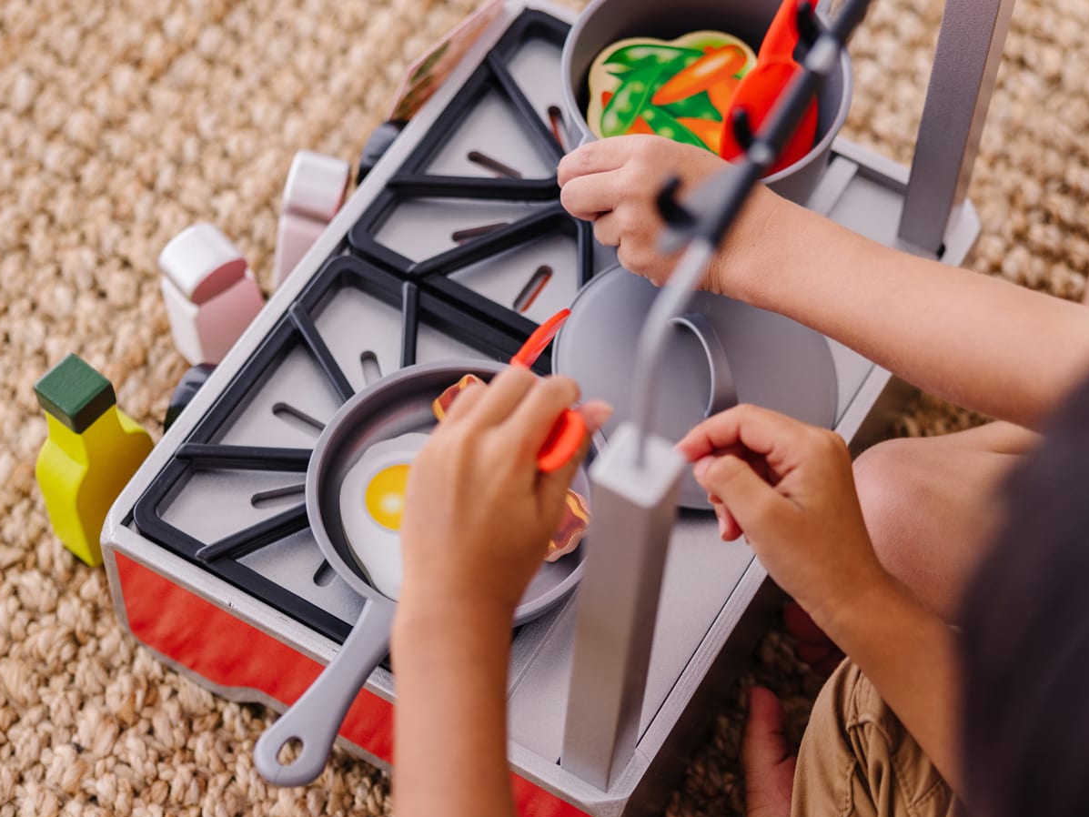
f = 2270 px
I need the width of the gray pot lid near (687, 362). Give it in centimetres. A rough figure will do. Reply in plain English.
From the image, the width of the gray pot lid near (687, 362) is estimated at 13 cm.

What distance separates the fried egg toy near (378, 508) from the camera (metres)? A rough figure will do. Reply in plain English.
The z-distance from the camera to the fried egg toy near (378, 508) is 0.98 m.

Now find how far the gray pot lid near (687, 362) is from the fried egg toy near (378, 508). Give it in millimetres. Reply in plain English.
The direct distance between the fried egg toy near (378, 508) and the gray pot lid near (687, 362) works out to 149 mm.

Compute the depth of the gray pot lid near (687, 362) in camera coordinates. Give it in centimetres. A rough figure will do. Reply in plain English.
From where the picture was taken, the gray pot lid near (687, 362) is about 100 cm away.

